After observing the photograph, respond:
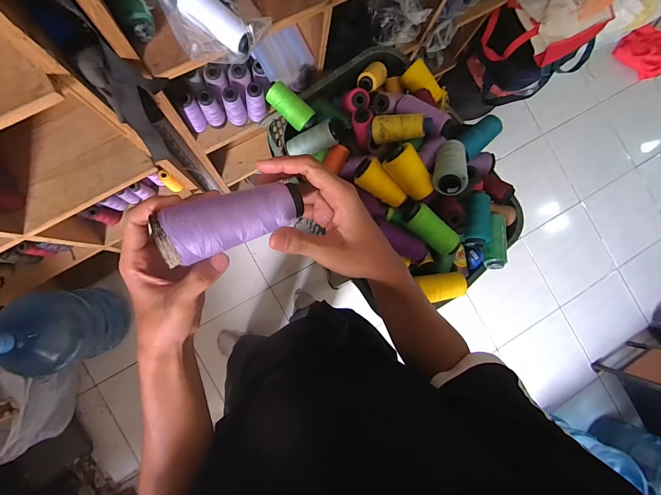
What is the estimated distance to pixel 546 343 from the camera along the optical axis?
159.5 cm

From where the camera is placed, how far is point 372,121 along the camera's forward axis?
0.627 metres

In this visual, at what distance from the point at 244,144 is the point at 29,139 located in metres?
0.535

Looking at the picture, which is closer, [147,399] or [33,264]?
[147,399]

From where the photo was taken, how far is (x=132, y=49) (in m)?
0.465

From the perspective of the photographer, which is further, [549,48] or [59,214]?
[549,48]

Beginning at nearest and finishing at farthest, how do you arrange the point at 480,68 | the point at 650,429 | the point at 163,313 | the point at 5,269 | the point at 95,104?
the point at 163,313 < the point at 95,104 < the point at 5,269 < the point at 480,68 < the point at 650,429

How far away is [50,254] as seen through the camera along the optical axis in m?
0.941

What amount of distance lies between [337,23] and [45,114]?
71.1cm

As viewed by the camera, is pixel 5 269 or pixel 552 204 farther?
pixel 552 204

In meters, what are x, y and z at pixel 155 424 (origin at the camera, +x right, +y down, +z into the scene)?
(-0.169, 0.171, 0.305)

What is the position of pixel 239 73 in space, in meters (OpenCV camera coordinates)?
(-0.201, -0.383, 0.696)

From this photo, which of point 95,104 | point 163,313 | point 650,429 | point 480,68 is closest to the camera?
point 163,313

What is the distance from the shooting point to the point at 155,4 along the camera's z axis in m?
0.473

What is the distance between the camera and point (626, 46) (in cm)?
157.3

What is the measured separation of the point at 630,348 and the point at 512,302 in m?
0.634

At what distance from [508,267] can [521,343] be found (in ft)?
1.260

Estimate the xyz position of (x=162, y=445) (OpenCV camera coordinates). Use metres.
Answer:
(-0.165, 0.196, 0.312)

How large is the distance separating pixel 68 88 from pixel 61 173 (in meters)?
0.347

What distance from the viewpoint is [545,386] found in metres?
1.546

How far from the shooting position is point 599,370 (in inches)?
61.57

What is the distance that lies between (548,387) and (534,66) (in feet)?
4.707

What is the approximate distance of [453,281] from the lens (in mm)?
621
